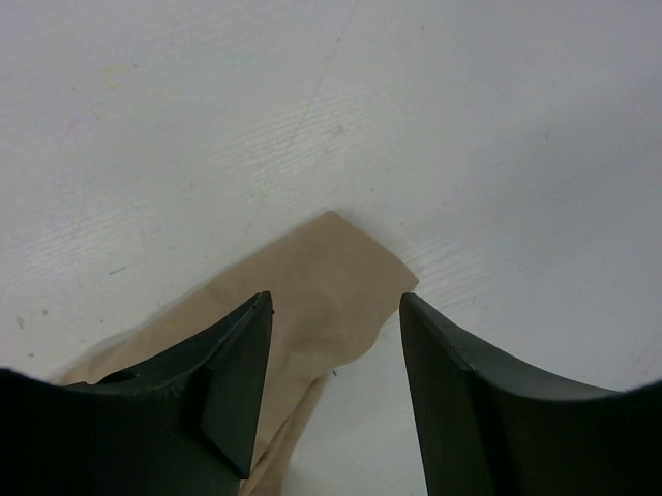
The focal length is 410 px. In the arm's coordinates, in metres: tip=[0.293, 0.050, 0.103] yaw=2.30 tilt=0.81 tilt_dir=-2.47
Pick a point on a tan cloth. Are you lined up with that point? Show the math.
Tan cloth: at (334, 283)
Going straight down, the gripper lands at: (327, 273)
Gap right in the picture ≈ 0.005 m
Gap up in the picture ≈ -0.005 m
Picture right, in the arm's axes = (cos(yaw), sin(yaw)) = (cos(2.30), sin(2.30)) = (-0.666, 0.746)
Picture up, in the arm's axes = (-sin(yaw), cos(yaw)) = (-0.746, -0.666)
Move = gap right * picture right + gap up * picture up = 0.005 * (-0.666, 0.746) + (-0.005) * (-0.746, -0.666) = (0.000, 0.007) m
New position = tip + move = (0.293, 0.050) + (0.000, 0.007) = (0.293, 0.057) m
Distance to move = sqrt(0.000^2 + 0.007^2) = 0.007 m
Lined up (within 0.02 m)? 0.007 < 0.02, so yes
